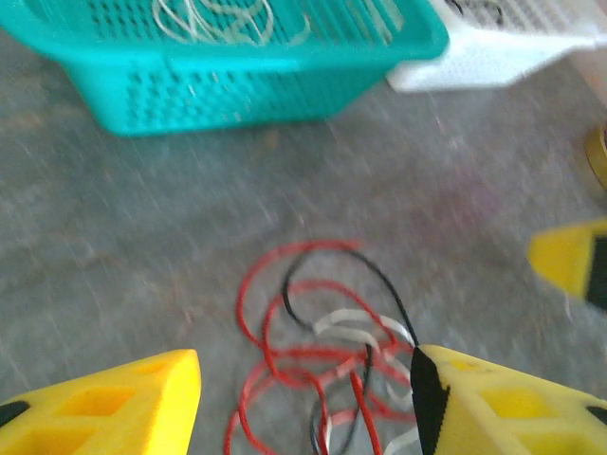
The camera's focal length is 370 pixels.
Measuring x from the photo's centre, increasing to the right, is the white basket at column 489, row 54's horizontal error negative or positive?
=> Positive.
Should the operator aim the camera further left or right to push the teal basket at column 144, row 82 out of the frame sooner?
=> Right.
